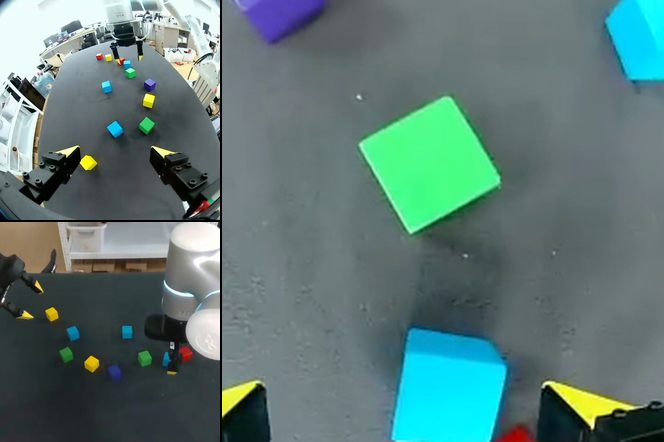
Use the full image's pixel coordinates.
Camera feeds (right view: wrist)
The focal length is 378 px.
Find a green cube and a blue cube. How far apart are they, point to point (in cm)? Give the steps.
Green cube: at (429, 164), depth ≈ 10.0 cm
Blue cube: at (452, 389), depth ≈ 9.9 cm
Difference in the image plane ≈ 6.2 cm
Depth difference = 10.0 - 9.9 = 0.1 cm
Total distance = sqrt(difference in the image plane^2 + depth difference^2) = sqrt(6.2^2 + 0.1^2) = 6.2 cm
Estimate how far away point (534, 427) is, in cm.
13.1
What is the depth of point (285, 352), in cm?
13.2
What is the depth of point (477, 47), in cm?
12.9
